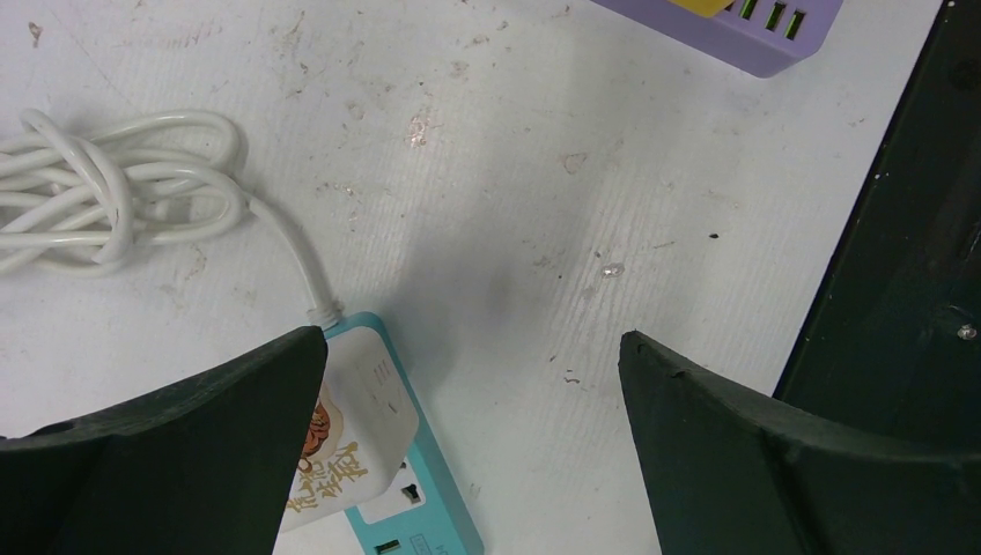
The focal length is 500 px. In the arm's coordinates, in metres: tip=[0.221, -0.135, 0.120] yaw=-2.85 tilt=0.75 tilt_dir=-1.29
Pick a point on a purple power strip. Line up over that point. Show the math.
Purple power strip: at (765, 34)
Going straight down, the gripper lands at: (477, 285)
Offset right in the image: about 0.125 m
Offset up in the image: about 0.116 m
Image right, in the arm's axes = (cos(yaw), sin(yaw)) = (cos(-2.85), sin(-2.85)) = (-0.958, -0.287)
Image up, in the arm's axes = (-sin(yaw), cos(yaw)) = (0.287, -0.958)
Move = offset right * image right + offset up * image up = 0.125 * (-0.958, -0.287) + 0.116 * (0.287, -0.958) = (-0.086, -0.147) m
Goal = tip + move = (0.221, -0.135) + (-0.086, -0.147) = (0.135, -0.282) m
Length of the move = sqrt((-0.086)^2 + (-0.147)^2) = 0.170 m
Lined up before the move (within 0.02 m)? 0.170 >= 0.02, so no
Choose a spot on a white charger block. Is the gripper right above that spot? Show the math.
White charger block: at (366, 416)
Going straight down, the gripper lands at: (477, 285)
Offset right in the image: about -0.039 m
Offset up in the image: about -0.036 m
Image right, in the arm's axes = (cos(yaw), sin(yaw)) = (cos(-2.85), sin(-2.85)) = (-0.958, -0.287)
Image up, in the arm's axes = (-sin(yaw), cos(yaw)) = (0.287, -0.958)
Move = offset right * image right + offset up * image up = -0.039 * (-0.958, -0.287) + (-0.036) * (0.287, -0.958) = (0.027, 0.046) m
Goal = tip + move = (0.221, -0.135) + (0.027, 0.046) = (0.248, -0.089) m
Length of the move = sqrt(0.027^2 + 0.046^2) = 0.053 m
Lined up (within 0.02 m)? 0.053 >= 0.02, so no
